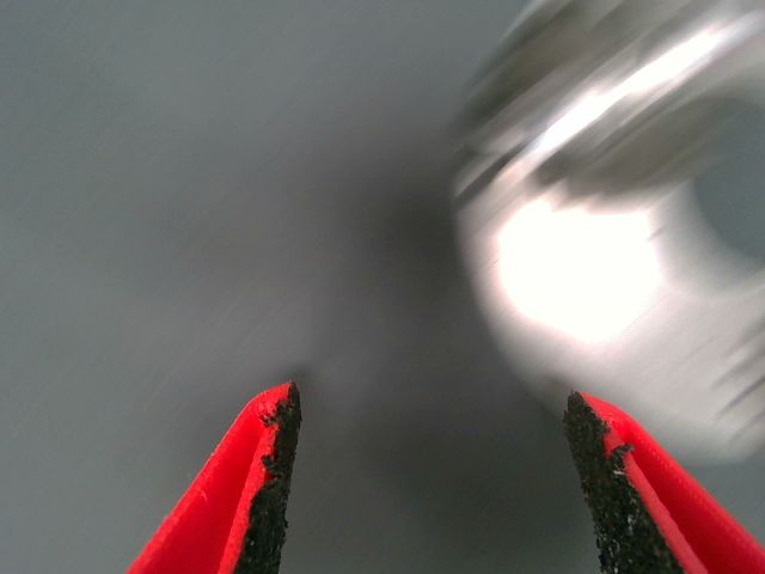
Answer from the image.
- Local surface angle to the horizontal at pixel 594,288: 5 deg
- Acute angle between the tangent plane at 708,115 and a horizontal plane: 20 deg
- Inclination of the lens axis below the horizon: 84 deg
